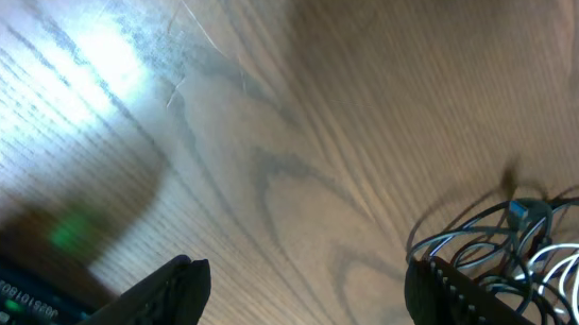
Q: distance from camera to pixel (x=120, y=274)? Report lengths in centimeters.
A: Approximately 26.1 cm
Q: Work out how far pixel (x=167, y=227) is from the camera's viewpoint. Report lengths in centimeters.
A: Approximately 24.8 cm
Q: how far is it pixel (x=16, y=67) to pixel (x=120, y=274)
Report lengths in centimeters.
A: Approximately 15.2 cm
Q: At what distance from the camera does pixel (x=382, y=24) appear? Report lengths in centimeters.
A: Approximately 20.6 cm
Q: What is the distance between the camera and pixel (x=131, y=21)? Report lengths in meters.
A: Approximately 0.188 m
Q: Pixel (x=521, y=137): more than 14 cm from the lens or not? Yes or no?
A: Yes
